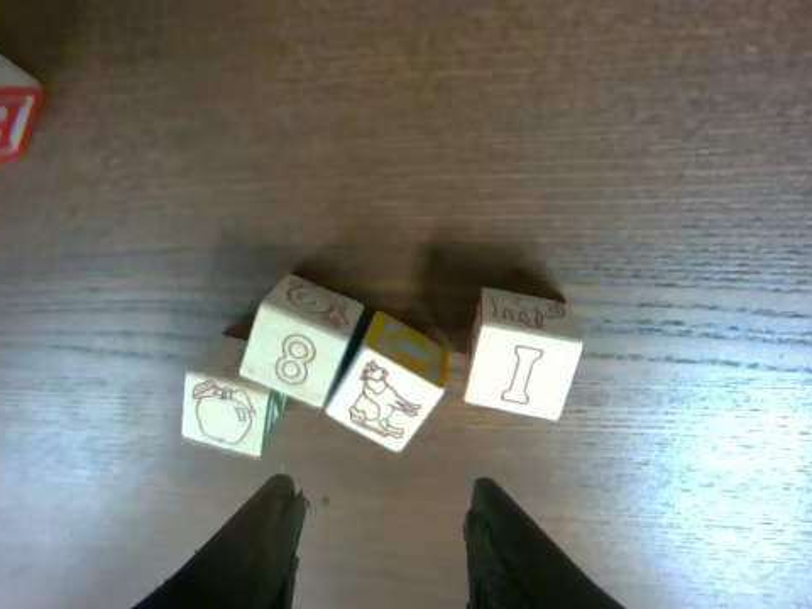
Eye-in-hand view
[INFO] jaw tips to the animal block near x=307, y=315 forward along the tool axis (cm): 8.7
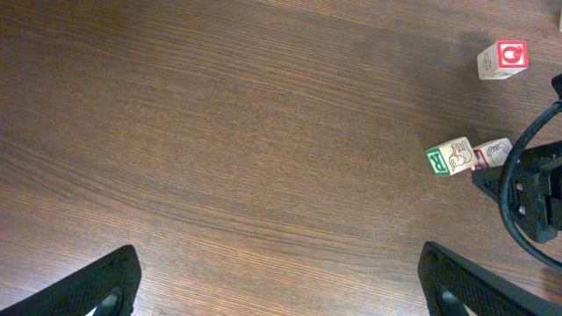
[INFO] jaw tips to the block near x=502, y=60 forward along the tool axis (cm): 23.8
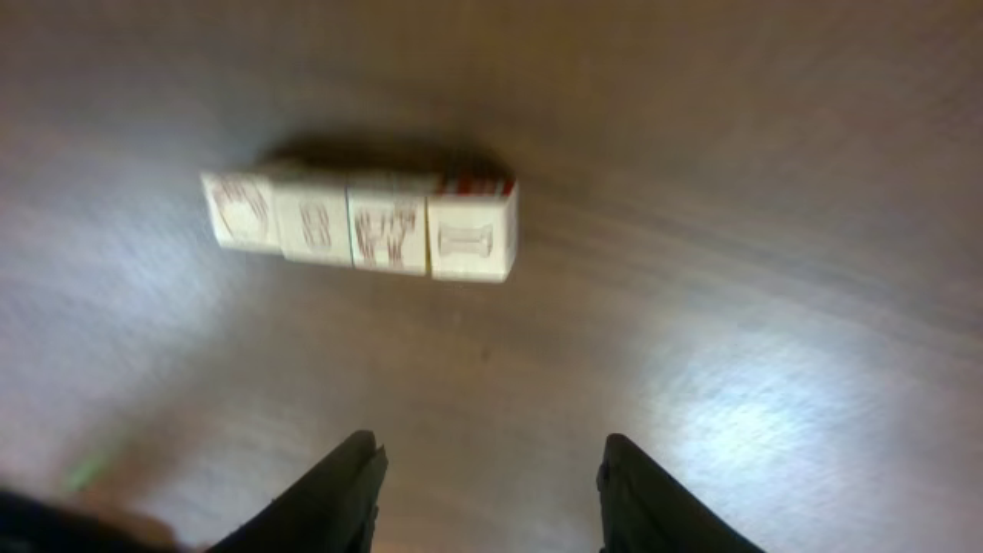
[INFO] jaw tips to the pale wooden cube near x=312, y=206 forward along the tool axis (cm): 10.8
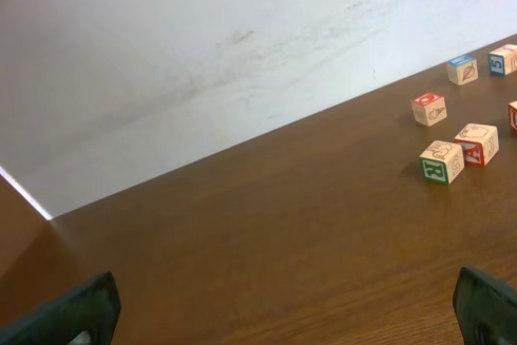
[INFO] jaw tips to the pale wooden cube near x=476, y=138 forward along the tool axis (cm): 24.7
